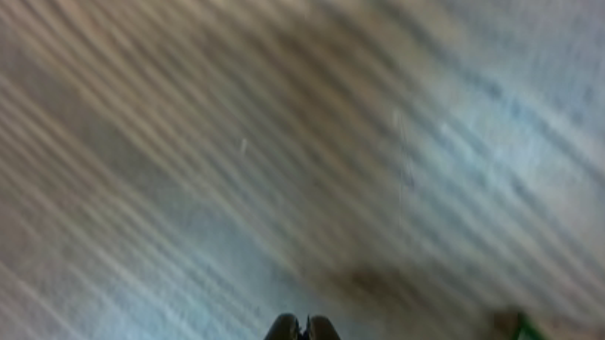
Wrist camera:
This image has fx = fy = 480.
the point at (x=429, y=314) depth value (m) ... 0.12
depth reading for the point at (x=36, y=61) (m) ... 0.13
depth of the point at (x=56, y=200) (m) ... 0.13
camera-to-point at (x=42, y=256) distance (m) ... 0.13
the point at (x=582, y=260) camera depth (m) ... 0.11
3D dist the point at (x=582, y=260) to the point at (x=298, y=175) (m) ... 0.07
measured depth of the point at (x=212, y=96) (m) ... 0.12
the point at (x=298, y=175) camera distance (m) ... 0.12
